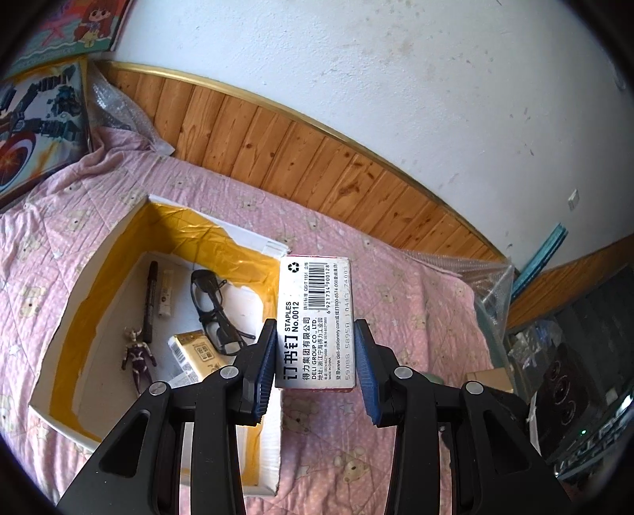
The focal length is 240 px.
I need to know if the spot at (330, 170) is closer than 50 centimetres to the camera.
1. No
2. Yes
1. No
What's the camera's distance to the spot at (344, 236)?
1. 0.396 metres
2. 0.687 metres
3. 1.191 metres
2. 0.687 metres
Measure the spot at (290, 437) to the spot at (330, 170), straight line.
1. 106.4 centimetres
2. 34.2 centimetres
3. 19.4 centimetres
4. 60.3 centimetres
4. 60.3 centimetres
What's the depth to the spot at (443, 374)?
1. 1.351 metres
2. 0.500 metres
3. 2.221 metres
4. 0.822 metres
2. 0.500 metres
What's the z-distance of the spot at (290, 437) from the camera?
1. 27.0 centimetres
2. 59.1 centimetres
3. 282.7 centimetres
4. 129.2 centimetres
1. 27.0 centimetres
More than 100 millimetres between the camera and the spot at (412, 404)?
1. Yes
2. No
2. No
